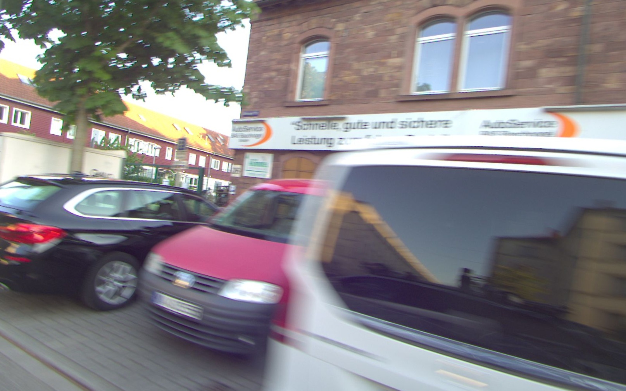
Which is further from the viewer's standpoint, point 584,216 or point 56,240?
point 56,240

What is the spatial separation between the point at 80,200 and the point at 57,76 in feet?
14.8

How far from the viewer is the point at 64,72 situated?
7351 mm

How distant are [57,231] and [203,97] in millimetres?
3737

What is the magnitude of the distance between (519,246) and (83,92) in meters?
7.43

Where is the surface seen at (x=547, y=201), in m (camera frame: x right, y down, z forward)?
(0.90, 0.02, 1.52)

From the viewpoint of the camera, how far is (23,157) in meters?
7.43

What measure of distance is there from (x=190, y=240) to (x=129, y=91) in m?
4.79

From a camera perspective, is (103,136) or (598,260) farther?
(103,136)

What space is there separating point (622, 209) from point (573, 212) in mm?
138

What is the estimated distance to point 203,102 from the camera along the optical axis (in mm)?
7204

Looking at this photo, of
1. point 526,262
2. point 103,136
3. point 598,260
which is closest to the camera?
point 598,260

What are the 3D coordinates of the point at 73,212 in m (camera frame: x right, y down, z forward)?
(-2.55, 0.18, 3.93)

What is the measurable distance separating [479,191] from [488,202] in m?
0.13

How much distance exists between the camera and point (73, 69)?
20.5ft

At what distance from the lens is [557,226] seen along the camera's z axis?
1460 millimetres

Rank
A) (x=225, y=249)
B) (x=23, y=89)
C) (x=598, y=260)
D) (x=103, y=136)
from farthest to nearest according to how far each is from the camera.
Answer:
(x=103, y=136)
(x=23, y=89)
(x=225, y=249)
(x=598, y=260)

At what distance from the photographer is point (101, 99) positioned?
673 cm

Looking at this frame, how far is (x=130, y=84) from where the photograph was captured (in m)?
7.55

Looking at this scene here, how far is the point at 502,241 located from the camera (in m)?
1.44

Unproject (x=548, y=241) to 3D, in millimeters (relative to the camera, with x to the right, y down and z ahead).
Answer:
(872, 165, 1464)

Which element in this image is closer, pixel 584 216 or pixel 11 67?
pixel 584 216

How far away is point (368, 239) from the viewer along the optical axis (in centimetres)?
165
